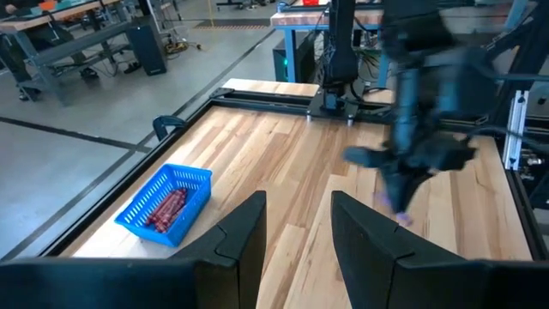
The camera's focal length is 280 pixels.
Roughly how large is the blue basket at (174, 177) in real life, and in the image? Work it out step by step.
True size ~ 15.0 cm
Opposite edges: (143, 238), (189, 168)
Apparent size = sqrt((189 - 143)**2 + (238 - 168)**2) = 84 px
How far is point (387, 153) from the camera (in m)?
0.37
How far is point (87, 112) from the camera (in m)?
2.90
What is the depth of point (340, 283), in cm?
39.7
